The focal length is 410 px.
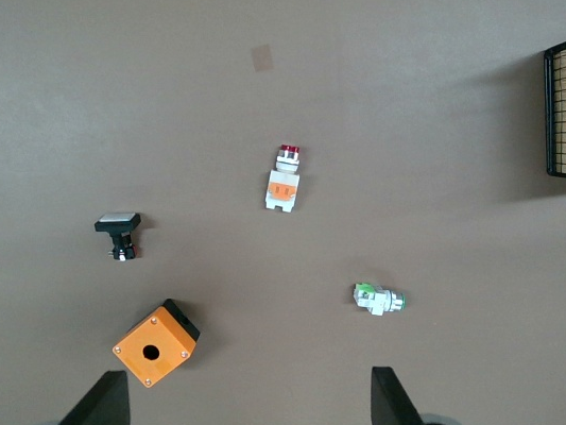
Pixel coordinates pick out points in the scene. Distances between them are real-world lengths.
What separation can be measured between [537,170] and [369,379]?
1.203ft

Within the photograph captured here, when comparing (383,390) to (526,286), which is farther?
(526,286)

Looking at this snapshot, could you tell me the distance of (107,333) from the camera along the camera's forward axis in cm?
58.4

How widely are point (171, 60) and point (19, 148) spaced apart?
23.6cm

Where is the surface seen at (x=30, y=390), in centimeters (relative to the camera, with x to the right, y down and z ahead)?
(-37.9, 26.7, 60.1)

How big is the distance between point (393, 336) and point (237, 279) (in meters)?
0.23

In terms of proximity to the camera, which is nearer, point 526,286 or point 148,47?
point 148,47

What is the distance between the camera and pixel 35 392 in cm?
60.1

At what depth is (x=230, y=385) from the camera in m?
0.60

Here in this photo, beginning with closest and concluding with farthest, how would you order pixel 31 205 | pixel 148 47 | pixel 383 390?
pixel 383 390
pixel 148 47
pixel 31 205

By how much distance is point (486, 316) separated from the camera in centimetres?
57.2

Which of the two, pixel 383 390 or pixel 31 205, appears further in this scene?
pixel 31 205

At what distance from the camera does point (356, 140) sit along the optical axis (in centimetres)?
53.4

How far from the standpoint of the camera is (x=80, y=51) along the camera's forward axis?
0.52 meters

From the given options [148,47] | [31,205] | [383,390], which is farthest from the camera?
[31,205]

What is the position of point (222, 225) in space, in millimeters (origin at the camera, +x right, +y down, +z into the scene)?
(-82, 18, 555)

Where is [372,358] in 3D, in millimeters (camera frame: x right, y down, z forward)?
(128, 210, 586)

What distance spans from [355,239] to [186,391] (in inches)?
13.14

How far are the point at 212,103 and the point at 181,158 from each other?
0.08 metres

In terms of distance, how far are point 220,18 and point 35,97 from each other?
10.23 inches

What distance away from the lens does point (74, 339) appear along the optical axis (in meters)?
0.59

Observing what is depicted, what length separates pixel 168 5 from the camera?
509 millimetres

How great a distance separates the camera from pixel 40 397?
1.978 ft
